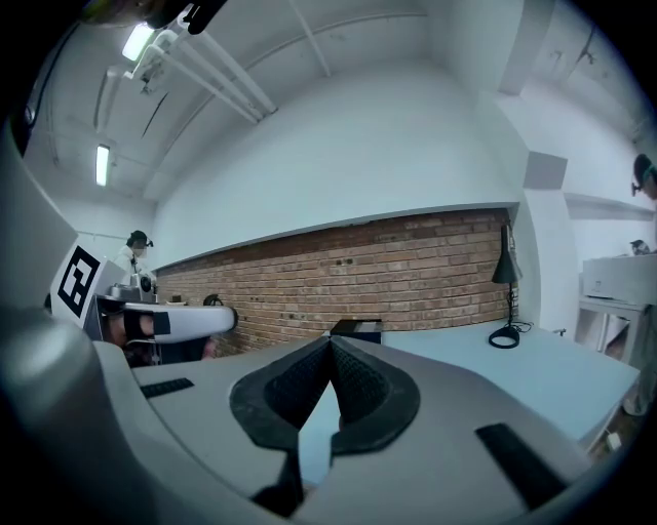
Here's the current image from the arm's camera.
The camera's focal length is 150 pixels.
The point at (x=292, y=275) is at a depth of 109.0 cm.
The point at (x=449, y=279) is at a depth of 74.4 cm.
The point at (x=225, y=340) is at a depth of 133.8 cm.
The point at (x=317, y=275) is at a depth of 102.1 cm.
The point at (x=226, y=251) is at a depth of 138.7 cm.
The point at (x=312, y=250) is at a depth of 104.6 cm.
